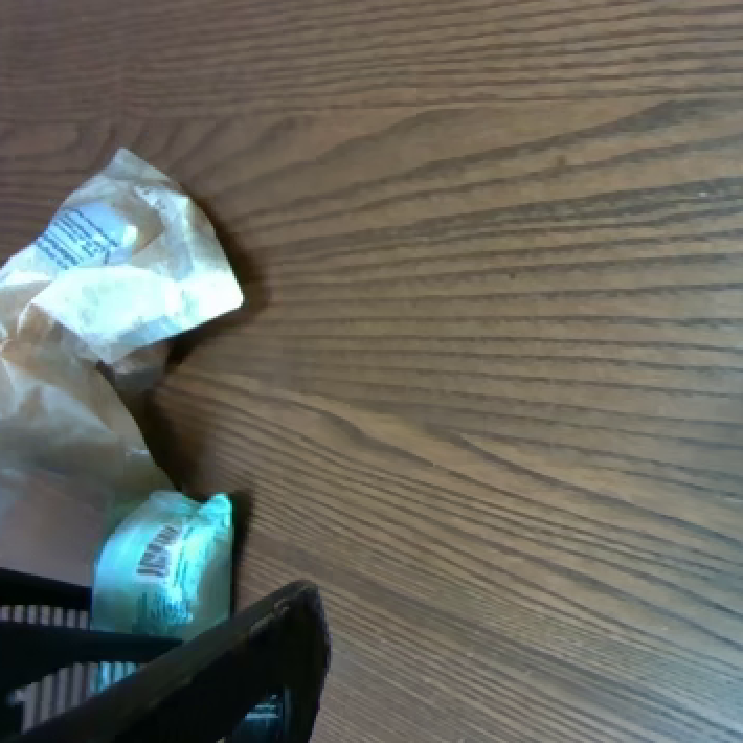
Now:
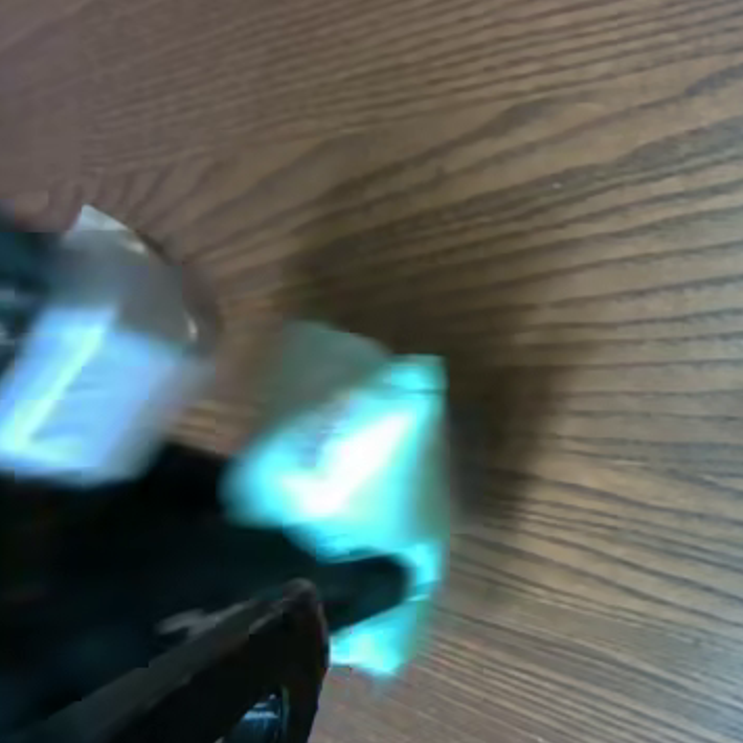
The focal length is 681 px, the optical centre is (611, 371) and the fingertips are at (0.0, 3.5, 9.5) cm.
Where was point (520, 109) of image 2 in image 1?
[669, 108]
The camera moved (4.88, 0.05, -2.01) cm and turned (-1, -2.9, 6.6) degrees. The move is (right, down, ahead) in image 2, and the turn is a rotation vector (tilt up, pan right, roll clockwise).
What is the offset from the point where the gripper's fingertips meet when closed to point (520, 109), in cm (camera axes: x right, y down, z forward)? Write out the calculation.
Same point in image 1: (669, 108)
Lens distortion: small
Corrected for the turn = (669, 108) rotated by (1, 2.9, -6.6) degrees = (673, 86)
Parallax in x = 673 - 520 = 153 px
Pixels from centre = 673 - 611 = 62 px
Depth = (focal length · move right - pixels from centre · move ahead) / parallax = (681 · 4.88 - 62 · (-2.01)) / 153 = (3323.28 - (-124.62)) / 153 = 3447.9 / 153 = 22.5 cm
Right of the camera = (x - centre x) · depth / focal length = (520 - 611) · 22.5 / 681 = -3.0 cm
Down from the camera = (y - centre y) · depth / focal length = (109 - 371) · 22.5 / 681 = -8.7 cm
Offset = (right, down, depth) - fingertips = (-3.0, -8.7, 22.5) - (0.0, 3.5, 9.5) = (-3.0, -12.2, 13.0) cm
Between the fingers? no
